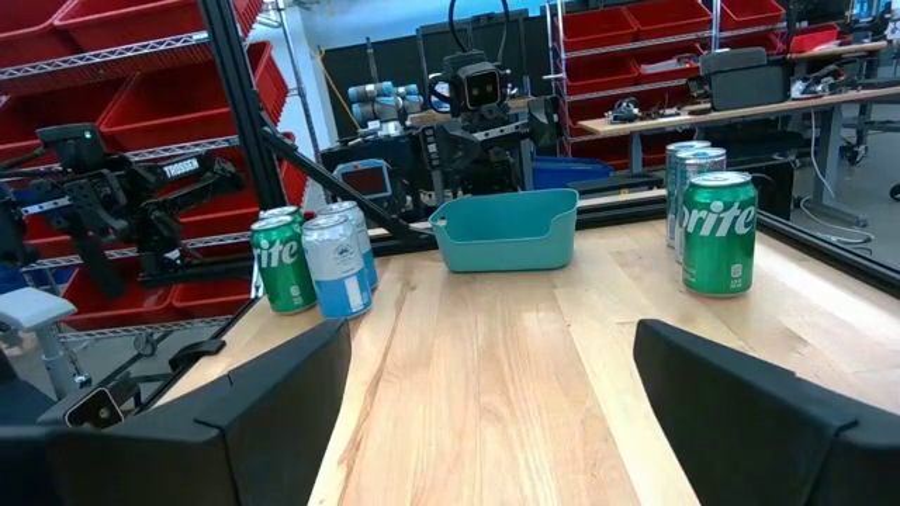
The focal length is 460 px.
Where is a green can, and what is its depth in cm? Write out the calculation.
Position in the image: (276, 234)
Edges: (271, 219), (295, 311)
Apparent span = √((295 - 271)² + (311 - 219)²) = 95 px
Physical span ≈ 12.3 cm
Depth = focal length × physical span / apparent span = 460 × 12.3 / 95 = 59.6 cm
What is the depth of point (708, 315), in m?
0.44
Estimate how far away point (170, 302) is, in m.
1.82
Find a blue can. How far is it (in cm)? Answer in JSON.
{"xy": [345, 208], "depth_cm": 58.3}
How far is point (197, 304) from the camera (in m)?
1.78
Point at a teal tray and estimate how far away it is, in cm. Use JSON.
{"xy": [513, 217], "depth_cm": 70.5}
